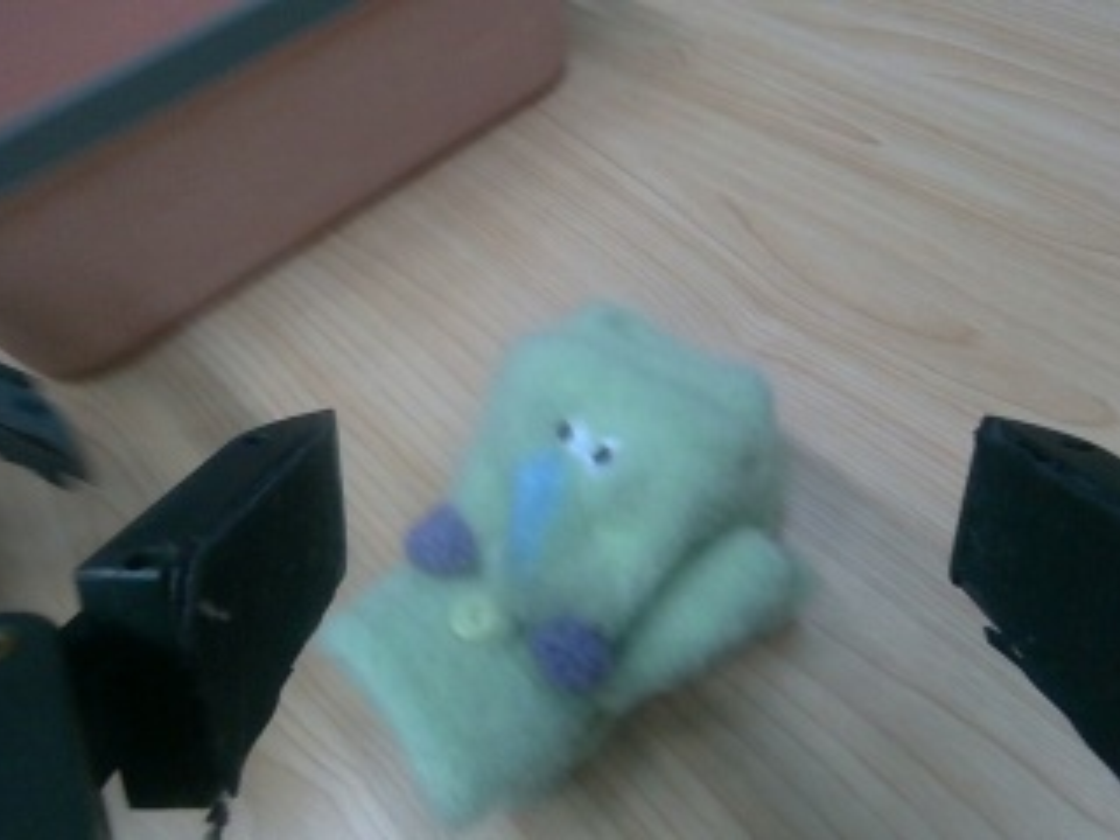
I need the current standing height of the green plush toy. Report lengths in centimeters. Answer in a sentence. It stands 5.1 centimetres high.
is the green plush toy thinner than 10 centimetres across Yes.
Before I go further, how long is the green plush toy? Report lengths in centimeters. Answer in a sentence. It's about 10.7 centimetres long.
